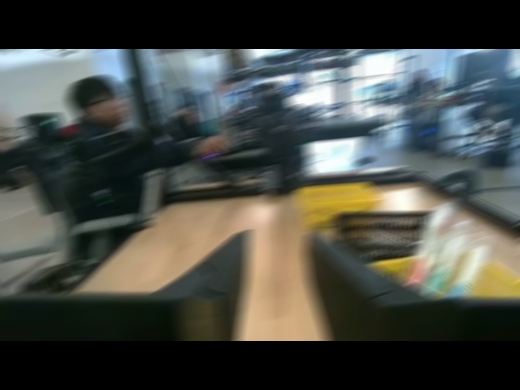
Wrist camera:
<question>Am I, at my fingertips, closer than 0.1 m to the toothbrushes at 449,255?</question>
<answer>no</answer>
